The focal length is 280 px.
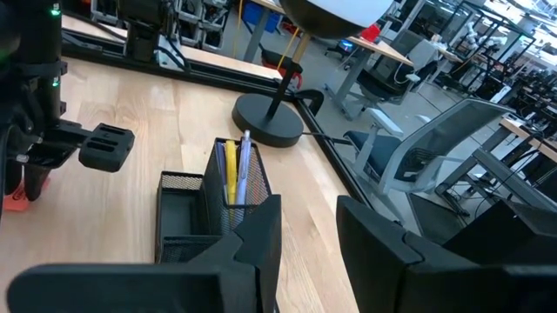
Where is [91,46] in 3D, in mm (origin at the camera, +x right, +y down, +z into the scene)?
(-342, -202, 504)

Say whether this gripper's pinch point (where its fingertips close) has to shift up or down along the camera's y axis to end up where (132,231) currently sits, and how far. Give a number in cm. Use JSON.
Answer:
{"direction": "down", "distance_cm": 6.4}

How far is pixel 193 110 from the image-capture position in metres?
0.523

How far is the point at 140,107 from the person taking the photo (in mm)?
470

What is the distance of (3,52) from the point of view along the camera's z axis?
179 millimetres

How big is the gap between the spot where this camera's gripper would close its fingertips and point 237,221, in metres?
0.183

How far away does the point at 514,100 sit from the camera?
417.3 cm

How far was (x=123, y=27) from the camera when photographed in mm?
625

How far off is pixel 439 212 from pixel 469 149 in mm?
1032

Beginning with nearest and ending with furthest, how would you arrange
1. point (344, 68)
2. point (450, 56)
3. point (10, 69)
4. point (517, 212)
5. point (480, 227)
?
point (10, 69), point (517, 212), point (480, 227), point (344, 68), point (450, 56)

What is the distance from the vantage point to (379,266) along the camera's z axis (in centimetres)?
6.9

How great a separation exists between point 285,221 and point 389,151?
1390 mm

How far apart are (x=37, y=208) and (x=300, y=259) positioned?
30.3 cm

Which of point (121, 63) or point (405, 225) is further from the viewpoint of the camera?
point (405, 225)

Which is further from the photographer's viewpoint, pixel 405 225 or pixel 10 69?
pixel 405 225

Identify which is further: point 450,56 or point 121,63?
point 450,56

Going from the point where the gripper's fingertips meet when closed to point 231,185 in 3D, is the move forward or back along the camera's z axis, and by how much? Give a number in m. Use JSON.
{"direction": "forward", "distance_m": 0.217}

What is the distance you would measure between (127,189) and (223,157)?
131 millimetres

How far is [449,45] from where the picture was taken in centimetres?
486.7

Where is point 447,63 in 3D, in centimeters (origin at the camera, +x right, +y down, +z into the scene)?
(300.5, -169.2, 497.1)

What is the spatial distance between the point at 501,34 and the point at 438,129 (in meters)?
4.577

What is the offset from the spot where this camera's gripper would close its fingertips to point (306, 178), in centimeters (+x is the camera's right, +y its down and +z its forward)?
(3.8, 2.0, 40.0)

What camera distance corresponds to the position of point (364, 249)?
78mm

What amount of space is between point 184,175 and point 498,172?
8.131 feet

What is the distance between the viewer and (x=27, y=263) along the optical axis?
0.248 m

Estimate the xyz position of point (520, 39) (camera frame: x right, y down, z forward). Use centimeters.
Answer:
(380.8, -187.2, 439.7)

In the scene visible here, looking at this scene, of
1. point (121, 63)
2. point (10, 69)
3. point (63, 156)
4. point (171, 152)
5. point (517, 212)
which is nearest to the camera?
point (10, 69)
